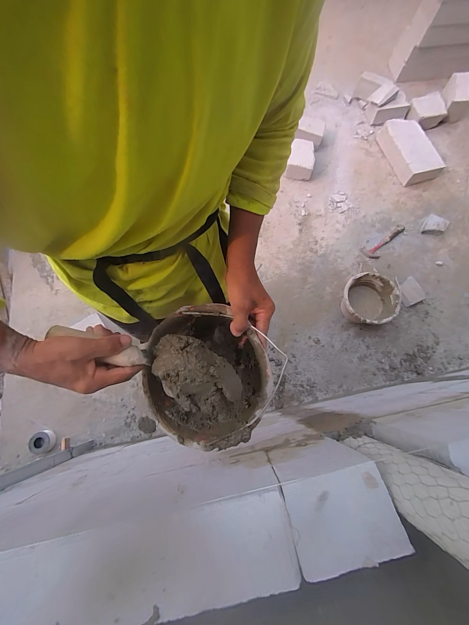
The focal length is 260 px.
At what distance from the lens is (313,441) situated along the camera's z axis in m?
0.489

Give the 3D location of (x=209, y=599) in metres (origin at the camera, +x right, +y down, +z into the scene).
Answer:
(-0.028, 0.328, 0.293)

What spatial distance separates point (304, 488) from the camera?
1.050ft

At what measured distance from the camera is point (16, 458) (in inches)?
43.97

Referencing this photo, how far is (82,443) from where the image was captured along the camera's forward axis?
1.127 metres

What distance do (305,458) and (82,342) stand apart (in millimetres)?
371

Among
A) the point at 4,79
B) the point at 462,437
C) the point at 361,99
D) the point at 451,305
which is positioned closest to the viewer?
the point at 4,79

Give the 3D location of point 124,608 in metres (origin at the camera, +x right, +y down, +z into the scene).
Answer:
(-0.124, 0.333, 0.289)

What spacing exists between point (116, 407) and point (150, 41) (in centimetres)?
130.0

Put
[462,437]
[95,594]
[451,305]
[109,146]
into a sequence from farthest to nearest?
[451,305], [462,437], [95,594], [109,146]

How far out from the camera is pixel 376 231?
57.64 inches

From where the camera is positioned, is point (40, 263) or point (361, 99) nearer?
point (40, 263)

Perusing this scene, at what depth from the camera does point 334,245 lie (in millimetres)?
1481

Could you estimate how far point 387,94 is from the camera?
1649mm

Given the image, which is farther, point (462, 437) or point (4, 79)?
point (462, 437)

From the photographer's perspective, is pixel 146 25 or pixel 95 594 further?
pixel 95 594

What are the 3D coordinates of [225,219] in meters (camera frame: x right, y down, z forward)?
(-0.017, -0.167, 0.460)

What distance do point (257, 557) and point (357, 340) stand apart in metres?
1.159

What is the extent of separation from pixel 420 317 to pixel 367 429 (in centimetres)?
105.8

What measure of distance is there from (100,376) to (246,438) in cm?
22.4

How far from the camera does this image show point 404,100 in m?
1.703

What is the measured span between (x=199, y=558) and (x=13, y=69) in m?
0.457

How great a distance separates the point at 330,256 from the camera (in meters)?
1.406
